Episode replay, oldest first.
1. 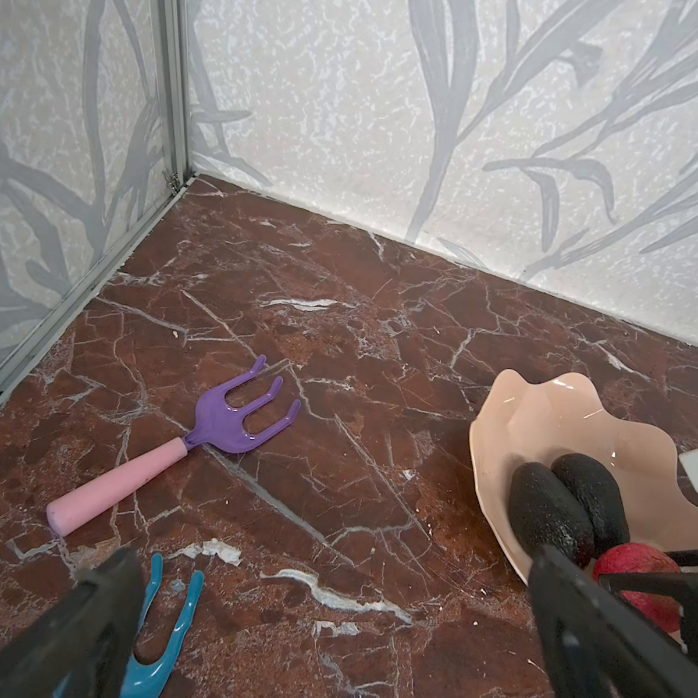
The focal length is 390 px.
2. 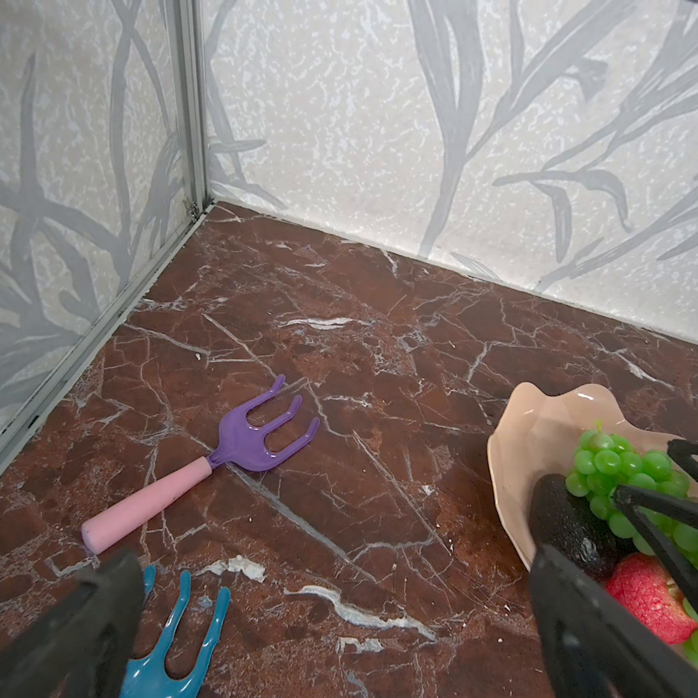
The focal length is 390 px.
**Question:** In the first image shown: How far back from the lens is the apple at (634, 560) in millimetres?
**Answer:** 306

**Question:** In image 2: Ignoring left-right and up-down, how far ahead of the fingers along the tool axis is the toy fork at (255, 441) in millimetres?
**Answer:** 243

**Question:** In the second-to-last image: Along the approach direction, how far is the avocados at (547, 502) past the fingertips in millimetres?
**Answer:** 182

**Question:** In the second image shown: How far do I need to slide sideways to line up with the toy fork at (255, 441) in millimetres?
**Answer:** 73 left

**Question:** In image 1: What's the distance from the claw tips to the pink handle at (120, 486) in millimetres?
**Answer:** 276

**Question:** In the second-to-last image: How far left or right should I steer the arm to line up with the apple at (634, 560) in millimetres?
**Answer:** 238 right

